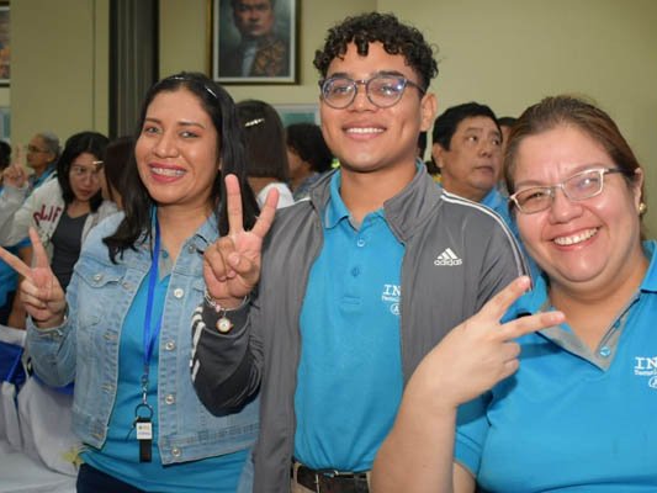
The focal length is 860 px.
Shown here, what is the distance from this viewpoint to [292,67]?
1089 centimetres

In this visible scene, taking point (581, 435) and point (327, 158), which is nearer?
point (581, 435)

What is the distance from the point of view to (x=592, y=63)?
10208mm

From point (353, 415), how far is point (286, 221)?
46 centimetres

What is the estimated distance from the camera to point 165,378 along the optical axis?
198cm

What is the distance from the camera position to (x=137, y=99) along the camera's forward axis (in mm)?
9212

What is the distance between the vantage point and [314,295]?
173 centimetres

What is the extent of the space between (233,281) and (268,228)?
126 mm

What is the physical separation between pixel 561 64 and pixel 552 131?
364 inches

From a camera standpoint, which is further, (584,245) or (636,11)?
(636,11)

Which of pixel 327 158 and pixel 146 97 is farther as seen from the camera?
pixel 327 158

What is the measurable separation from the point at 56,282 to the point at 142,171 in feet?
1.12

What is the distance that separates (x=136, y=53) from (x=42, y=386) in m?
6.99

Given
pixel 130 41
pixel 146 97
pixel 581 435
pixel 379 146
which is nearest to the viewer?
pixel 581 435

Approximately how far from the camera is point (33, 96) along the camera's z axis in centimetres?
748

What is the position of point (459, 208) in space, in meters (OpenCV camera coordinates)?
(0.27, -0.08, 1.76)

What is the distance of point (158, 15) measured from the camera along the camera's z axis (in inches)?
434

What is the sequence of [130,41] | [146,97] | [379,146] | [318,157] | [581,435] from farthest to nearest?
[130,41], [318,157], [146,97], [379,146], [581,435]

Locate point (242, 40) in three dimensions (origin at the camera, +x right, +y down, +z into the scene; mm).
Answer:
(-1092, -2616, 10935)

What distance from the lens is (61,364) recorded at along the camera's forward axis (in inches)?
85.0

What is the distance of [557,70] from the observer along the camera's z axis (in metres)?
10.2

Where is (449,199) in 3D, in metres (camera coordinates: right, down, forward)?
(0.25, -0.10, 1.80)

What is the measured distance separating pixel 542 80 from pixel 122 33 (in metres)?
4.87
